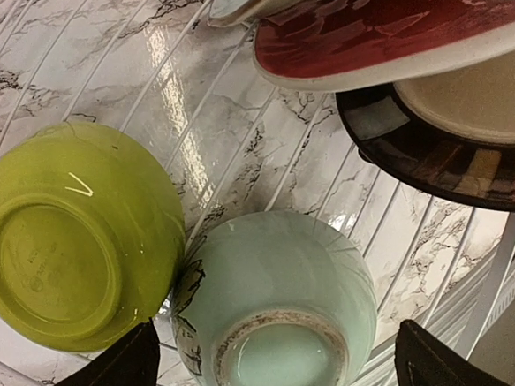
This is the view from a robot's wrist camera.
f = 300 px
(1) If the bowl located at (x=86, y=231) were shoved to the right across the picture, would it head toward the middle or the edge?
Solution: the middle
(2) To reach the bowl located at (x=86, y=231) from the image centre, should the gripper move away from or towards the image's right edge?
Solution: away from
